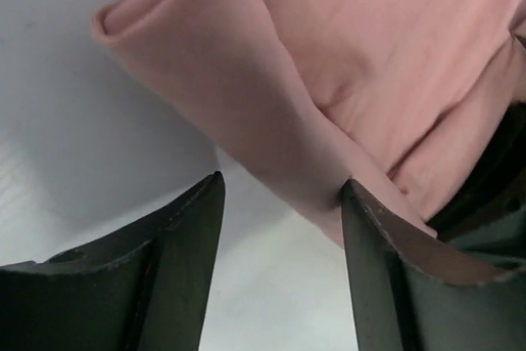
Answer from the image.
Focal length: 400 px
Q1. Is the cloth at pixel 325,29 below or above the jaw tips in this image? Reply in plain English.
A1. In the image, the cloth at pixel 325,29 is above the jaw tips.

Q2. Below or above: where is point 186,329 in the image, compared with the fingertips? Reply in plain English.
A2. Point 186,329 appears below the fingertips in the image.

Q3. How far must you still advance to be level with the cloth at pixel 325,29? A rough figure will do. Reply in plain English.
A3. Counting only the direction the gripper points, the cloth at pixel 325,29 is ahead of the jaw tips by 0.05 meters.

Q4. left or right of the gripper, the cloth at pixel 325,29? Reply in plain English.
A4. The side of the gripper that the cloth at pixel 325,29 is on is the right.

